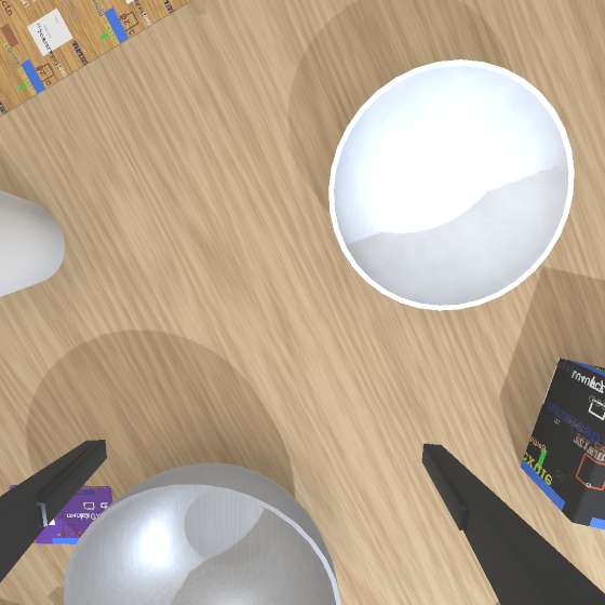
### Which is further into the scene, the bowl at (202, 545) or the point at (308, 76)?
The bowl at (202, 545)

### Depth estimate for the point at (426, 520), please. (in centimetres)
28 centimetres

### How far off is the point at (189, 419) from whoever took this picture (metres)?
0.27 metres

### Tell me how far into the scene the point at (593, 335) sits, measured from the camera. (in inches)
10 inches

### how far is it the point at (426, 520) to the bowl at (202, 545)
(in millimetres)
182 millimetres

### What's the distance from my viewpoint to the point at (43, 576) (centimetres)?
30 centimetres

